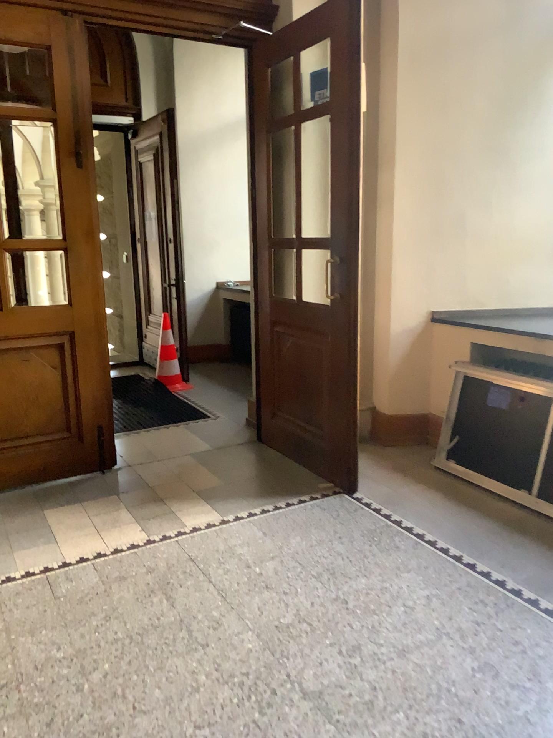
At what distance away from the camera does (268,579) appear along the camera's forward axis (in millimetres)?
2615

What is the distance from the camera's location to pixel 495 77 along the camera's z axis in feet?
12.9

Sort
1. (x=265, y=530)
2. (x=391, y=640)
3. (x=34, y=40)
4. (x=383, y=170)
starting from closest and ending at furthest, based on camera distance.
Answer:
(x=391, y=640) < (x=265, y=530) < (x=34, y=40) < (x=383, y=170)

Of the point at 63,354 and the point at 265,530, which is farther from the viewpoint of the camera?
the point at 63,354

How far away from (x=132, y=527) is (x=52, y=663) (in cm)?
100

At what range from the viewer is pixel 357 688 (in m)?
1.99

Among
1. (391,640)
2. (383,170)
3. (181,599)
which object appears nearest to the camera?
(391,640)

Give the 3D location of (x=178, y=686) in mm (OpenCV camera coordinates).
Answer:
(-317, 1064, 2004)

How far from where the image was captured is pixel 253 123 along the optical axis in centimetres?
403

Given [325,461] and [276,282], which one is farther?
[276,282]

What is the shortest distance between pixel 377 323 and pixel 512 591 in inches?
86.7

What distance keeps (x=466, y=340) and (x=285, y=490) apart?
153 centimetres

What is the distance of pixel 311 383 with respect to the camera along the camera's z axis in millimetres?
3773

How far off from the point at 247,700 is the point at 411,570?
3.32 ft

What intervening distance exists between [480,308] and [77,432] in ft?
9.12

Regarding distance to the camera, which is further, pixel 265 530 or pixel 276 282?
pixel 276 282

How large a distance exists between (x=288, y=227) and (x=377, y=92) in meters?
1.03

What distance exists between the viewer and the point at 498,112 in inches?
156

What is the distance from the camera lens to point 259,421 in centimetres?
433

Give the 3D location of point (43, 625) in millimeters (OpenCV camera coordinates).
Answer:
(-883, 1006, 2328)

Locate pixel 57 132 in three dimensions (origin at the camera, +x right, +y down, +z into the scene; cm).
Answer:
(-122, -128, 344)

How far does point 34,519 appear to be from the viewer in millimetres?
3217

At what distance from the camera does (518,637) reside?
7.31ft
